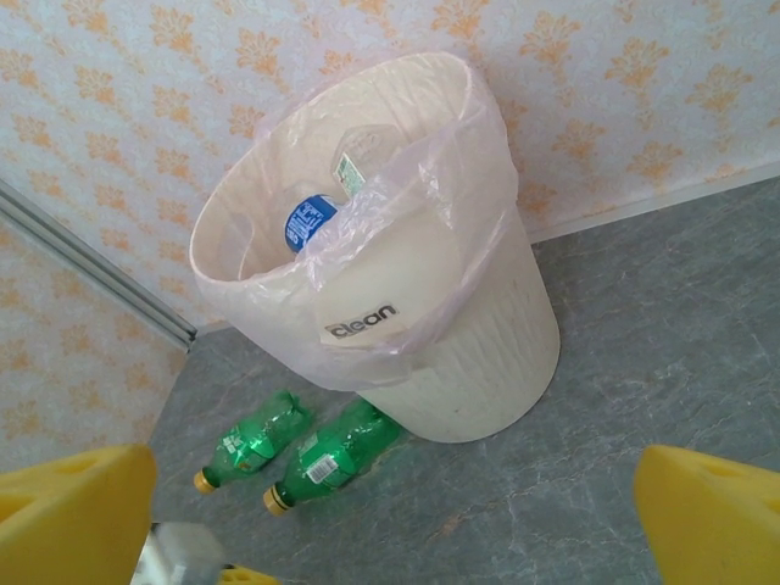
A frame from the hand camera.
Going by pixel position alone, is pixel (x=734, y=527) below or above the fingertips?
below

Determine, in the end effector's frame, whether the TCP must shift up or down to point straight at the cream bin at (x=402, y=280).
down

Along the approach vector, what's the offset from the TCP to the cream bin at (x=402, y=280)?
roughly 202 millimetres

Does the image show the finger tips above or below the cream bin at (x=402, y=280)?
below

